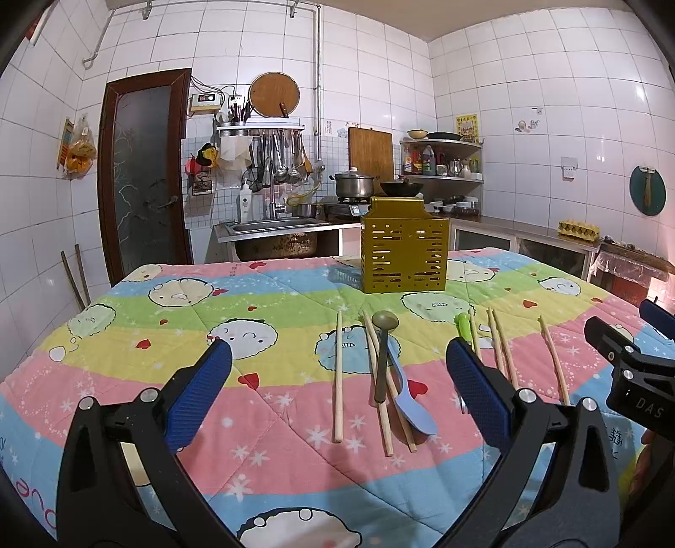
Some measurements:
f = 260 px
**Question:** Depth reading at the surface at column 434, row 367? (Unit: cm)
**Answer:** 24

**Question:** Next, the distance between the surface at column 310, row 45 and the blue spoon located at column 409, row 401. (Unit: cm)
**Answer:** 227

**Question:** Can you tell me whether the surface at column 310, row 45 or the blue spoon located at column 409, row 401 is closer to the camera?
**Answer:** blue spoon located at column 409, row 401

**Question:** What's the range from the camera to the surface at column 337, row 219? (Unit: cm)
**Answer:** 149

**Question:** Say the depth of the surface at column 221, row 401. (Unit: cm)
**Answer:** 20

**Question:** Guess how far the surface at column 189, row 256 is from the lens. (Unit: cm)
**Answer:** 152

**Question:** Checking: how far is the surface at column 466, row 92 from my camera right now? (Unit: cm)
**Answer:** 182

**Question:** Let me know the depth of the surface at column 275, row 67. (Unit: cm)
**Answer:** 143

